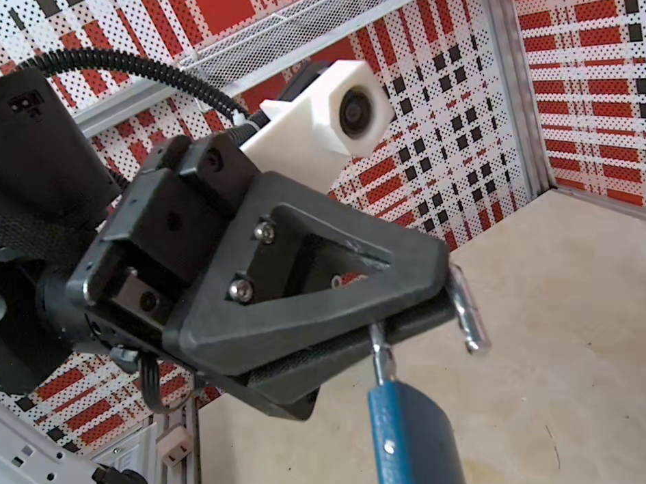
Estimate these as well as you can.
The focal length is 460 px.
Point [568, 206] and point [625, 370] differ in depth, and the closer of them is point [625, 370].
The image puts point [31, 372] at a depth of 9.3 inches.
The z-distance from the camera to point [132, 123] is 26.1 inches.
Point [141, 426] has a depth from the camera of 30.8 inches.
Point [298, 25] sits 25.4 inches from the camera.
